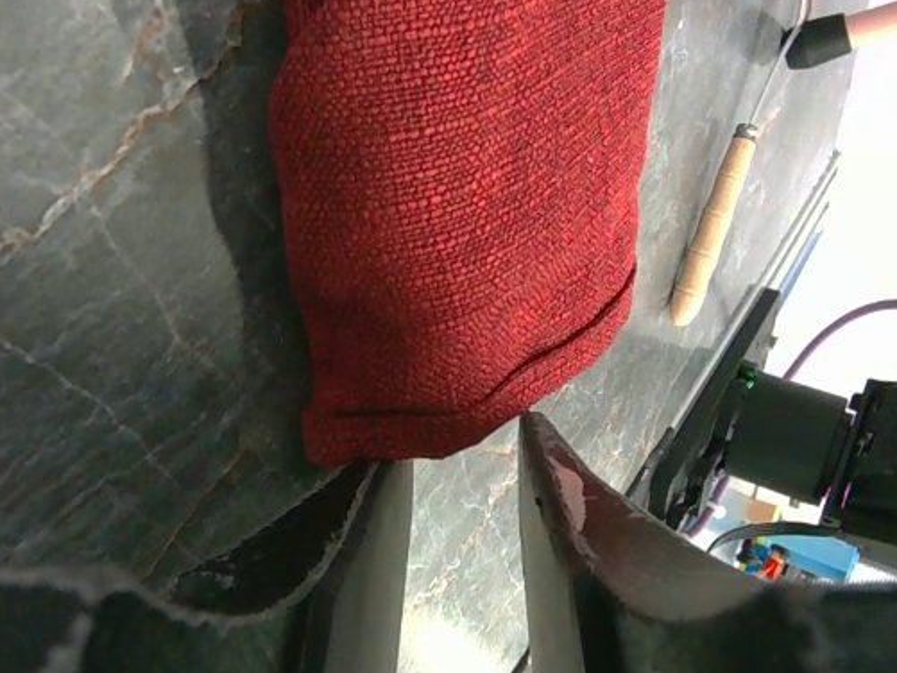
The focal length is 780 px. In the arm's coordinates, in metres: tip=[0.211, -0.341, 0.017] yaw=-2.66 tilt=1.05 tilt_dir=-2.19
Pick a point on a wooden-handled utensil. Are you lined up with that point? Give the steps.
Wooden-handled utensil: at (711, 233)
Spot straight below the gripper: (409, 413)
Gap right in the picture: about 0.185 m
Gap up in the picture: about -0.018 m, ignoring height (the point only appears above the landing spot because of the viewpoint)
Picture right, in the arm's axes = (cos(yaw), sin(yaw)) = (cos(-2.66), sin(-2.66)) = (-0.886, -0.463)
Picture up, in the arm's axes = (-sin(yaw), cos(yaw)) = (0.463, -0.886)
Move = gap right * picture right + gap up * picture up = 0.185 * (-0.886, -0.463) + (-0.018) * (0.463, -0.886) = (-0.172, -0.070) m
Goal = tip + move = (0.211, -0.341) + (-0.172, -0.070) = (0.039, -0.411) m
Distance to move = sqrt((-0.172)^2 + (-0.070)^2) = 0.186 m
Lined up (within 0.02 m)? 0.186 >= 0.02, so no
